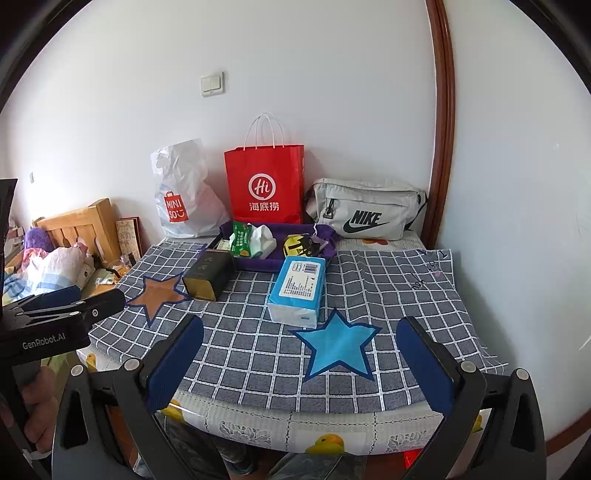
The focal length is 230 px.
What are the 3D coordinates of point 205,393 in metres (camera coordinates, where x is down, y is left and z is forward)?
(0.222, 0.147, 0.282)

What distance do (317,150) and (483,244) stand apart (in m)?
0.608

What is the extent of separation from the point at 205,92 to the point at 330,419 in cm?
95.6

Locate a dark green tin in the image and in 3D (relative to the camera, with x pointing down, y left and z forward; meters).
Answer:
(208, 273), at (0.048, 0.197, 0.457)

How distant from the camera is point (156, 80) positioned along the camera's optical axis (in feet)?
1.872

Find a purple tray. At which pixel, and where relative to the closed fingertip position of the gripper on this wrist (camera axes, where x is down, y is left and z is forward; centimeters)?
(273, 263), offset (-0.7, 6.5, 41.5)

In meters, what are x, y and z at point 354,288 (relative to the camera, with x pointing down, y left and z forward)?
(0.084, -0.121, 0.499)

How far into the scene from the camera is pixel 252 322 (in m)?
0.424

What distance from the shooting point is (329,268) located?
573 millimetres

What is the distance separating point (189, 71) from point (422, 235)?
1.122 m

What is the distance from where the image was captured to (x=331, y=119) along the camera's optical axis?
2.169 ft

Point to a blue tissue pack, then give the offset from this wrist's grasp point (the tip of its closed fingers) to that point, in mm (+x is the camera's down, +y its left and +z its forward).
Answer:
(298, 288), offset (34, 4, 297)

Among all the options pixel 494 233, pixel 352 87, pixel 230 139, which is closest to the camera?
pixel 494 233

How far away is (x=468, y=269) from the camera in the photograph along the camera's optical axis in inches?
22.13

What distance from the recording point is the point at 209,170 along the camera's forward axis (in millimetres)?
765

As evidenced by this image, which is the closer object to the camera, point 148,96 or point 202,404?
point 202,404

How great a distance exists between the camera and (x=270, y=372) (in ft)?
1.092

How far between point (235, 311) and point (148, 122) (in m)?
0.839

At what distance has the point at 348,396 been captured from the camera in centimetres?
28.9
